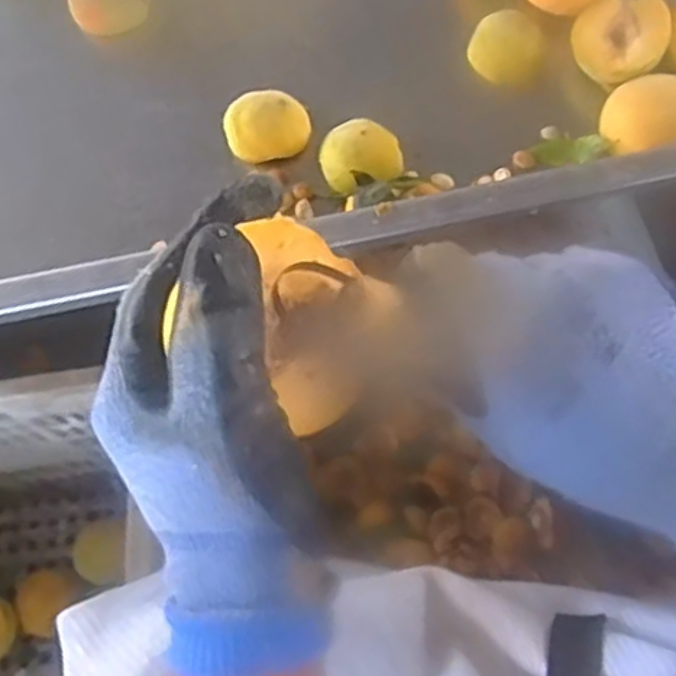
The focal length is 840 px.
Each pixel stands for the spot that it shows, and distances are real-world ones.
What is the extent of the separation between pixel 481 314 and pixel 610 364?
4.4 cm

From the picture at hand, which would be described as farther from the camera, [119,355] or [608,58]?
[608,58]

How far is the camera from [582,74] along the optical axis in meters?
0.567

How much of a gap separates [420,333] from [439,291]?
0.016 m

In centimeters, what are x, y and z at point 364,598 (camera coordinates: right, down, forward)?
(1.8, 15.2, 51.8)

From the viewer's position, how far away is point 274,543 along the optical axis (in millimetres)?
259

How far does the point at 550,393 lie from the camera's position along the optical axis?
0.865 ft

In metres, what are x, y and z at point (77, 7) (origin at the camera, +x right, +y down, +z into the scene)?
(-0.208, -0.267, 0.673)

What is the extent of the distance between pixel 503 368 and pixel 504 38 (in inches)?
14.95

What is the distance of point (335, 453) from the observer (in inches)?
28.25

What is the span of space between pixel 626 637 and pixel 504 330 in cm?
29.8

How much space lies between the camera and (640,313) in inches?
10.75

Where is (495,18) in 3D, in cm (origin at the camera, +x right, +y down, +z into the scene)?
(11.3, -22.9, 56.9)

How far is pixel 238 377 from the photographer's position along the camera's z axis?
0.249 m

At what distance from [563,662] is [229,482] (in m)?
0.310

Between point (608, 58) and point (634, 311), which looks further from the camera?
point (608, 58)

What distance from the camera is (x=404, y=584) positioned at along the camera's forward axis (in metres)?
0.527

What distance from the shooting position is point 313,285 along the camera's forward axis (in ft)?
0.941

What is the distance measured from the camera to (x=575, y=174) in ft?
1.646

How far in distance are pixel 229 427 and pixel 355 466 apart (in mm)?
462
